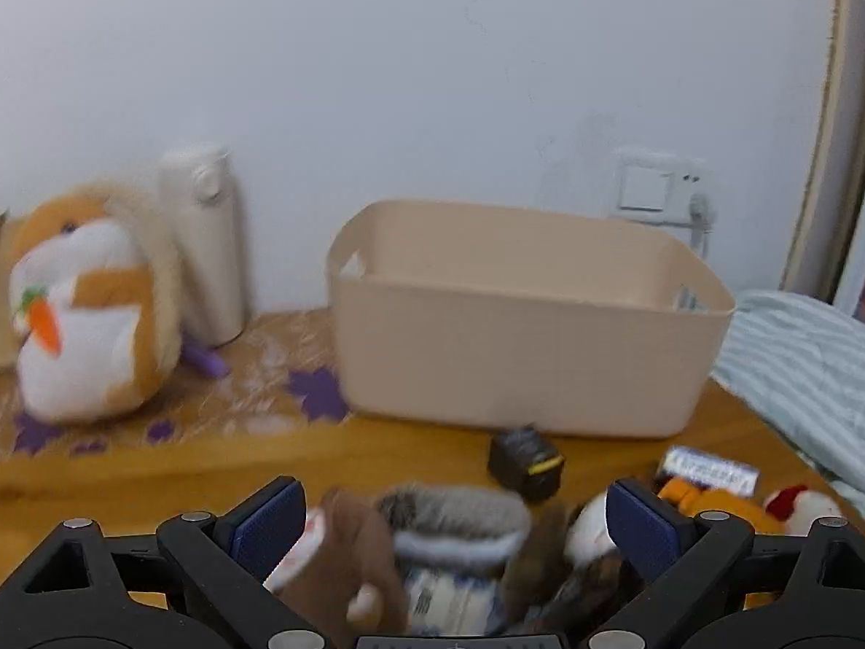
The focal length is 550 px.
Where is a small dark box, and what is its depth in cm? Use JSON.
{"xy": [525, 455], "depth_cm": 33.3}
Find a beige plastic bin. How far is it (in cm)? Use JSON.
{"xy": [525, 329], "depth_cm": 33.7}
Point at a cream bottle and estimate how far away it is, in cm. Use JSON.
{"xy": [204, 242], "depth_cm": 41.7}
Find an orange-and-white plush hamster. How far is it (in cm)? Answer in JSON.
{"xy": [87, 324], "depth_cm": 30.6}
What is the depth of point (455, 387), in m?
0.371
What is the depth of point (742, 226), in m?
0.701
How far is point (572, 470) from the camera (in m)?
0.370
